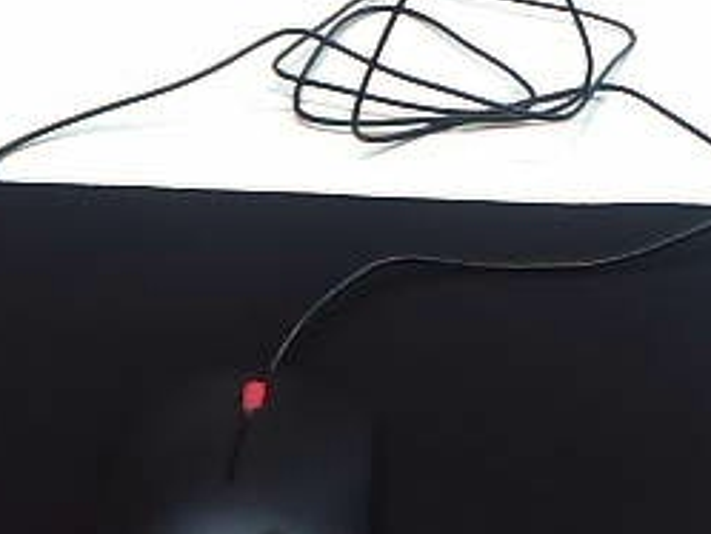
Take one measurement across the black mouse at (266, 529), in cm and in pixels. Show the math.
Physical span: about 5.6 cm
Opposite edges: (98, 529), (366, 529)
Span in pixels = 366 - 98 = 268 px
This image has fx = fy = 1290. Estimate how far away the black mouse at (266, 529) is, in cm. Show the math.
Depth = focal length * physical span / span in pixels = 1290 * 5.6 / 268 = 27.0 cm
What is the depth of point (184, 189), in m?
0.431
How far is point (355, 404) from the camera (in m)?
0.318
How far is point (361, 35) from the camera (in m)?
0.551
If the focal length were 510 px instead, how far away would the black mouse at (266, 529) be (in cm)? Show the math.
Depth = focal length * physical span / span in pixels = 510 * 5.6 / 268 = 10.7 cm
